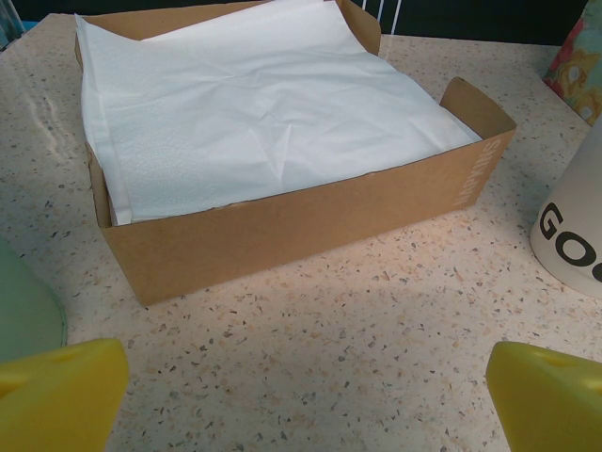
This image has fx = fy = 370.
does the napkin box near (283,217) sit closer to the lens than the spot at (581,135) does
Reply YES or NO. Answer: YES
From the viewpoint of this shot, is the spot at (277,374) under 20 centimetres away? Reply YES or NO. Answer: YES
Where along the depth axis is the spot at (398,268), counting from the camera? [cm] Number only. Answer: 19.9
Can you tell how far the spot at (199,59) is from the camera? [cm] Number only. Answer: 26.4
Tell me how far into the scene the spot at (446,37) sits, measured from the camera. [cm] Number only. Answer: 41.0
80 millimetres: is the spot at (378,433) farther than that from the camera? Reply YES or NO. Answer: YES
